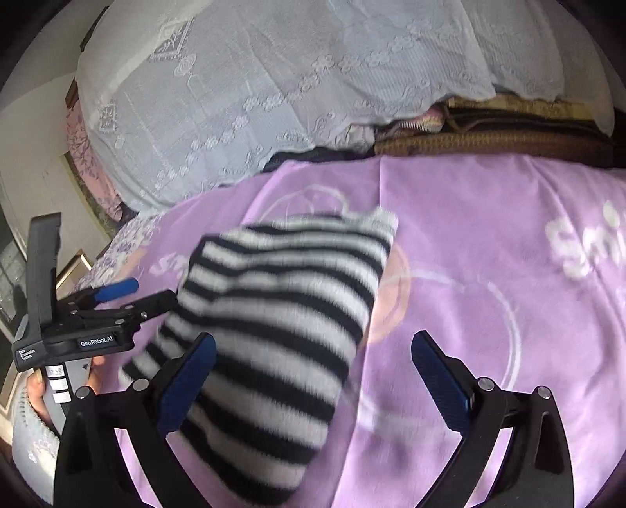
<question>Depth estimate for pixel (x=367, y=74), please. In m, please.</question>
<answer>Pixel (x=367, y=74) sits about 0.376 m away.</answer>
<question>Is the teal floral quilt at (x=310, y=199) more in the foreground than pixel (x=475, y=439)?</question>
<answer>No teal floral quilt in view, so I can't say.</answer>
<question>Point to any blanket, then give the depth in m.</question>
<answer>(x=489, y=235), 0.196 m</answer>
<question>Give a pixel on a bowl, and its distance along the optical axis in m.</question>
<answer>I can't tell, because I don't see any bowl.</answer>
